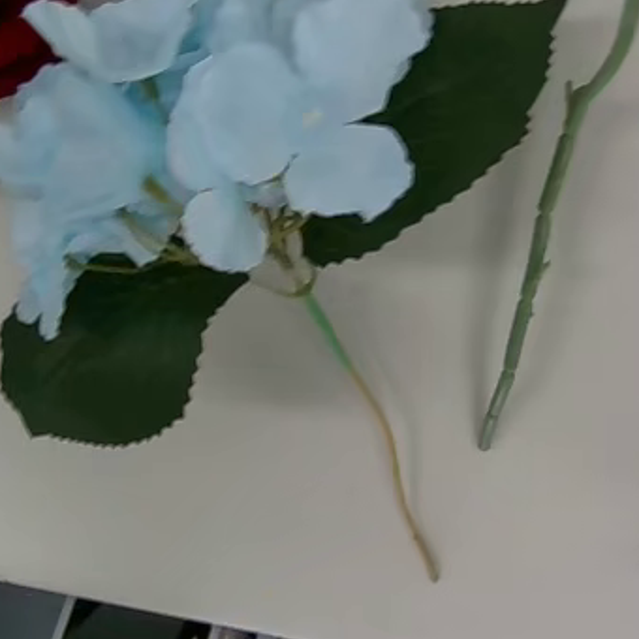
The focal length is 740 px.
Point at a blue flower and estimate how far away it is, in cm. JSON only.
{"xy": [132, 38], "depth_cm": 19.3}
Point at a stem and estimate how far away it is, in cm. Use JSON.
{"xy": [311, 301], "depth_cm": 31.6}
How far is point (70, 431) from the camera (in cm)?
26.7
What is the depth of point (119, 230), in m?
0.233
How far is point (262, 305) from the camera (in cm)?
32.8
